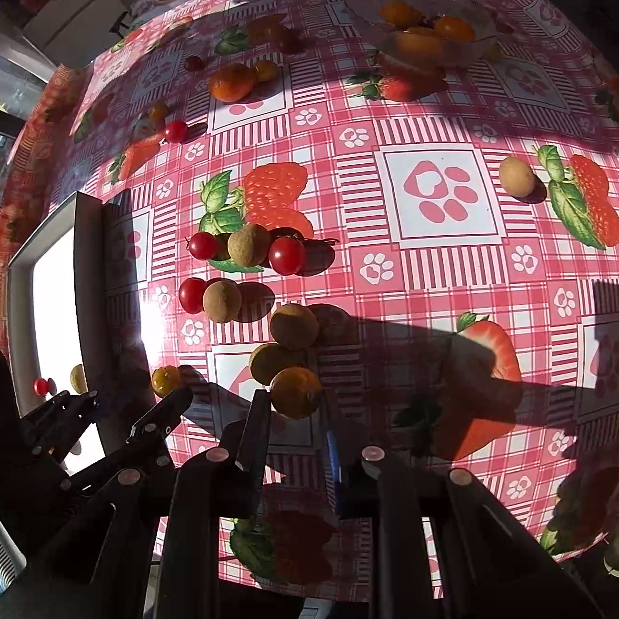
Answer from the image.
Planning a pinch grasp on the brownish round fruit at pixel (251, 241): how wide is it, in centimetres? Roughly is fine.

Close to 3 cm.

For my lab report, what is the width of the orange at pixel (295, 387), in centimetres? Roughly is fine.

Close to 2 cm.

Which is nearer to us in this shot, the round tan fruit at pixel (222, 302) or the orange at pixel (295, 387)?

The orange.

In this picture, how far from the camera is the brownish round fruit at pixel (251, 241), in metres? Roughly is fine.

Approximately 0.16 m.

